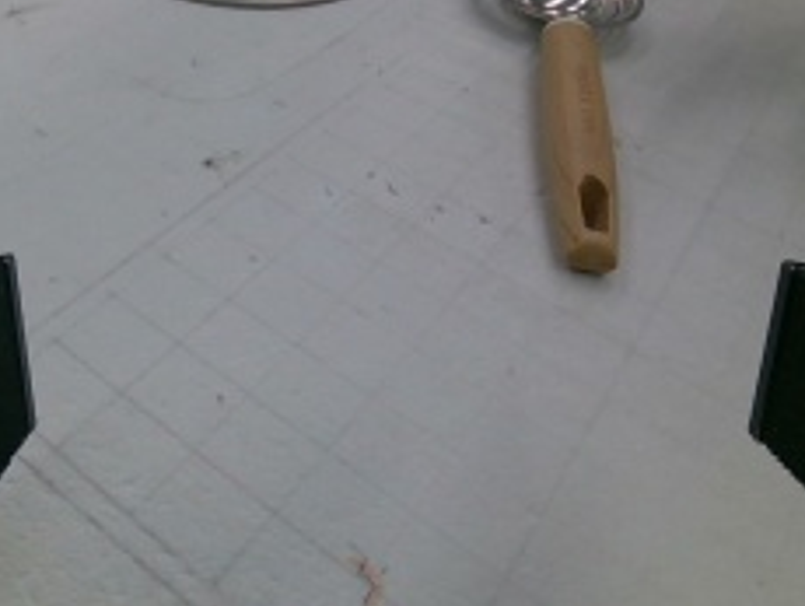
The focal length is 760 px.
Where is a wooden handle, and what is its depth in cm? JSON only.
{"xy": [575, 103], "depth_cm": 27.0}
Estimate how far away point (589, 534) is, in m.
0.170
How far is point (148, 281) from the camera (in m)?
0.210
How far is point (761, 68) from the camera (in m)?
0.346
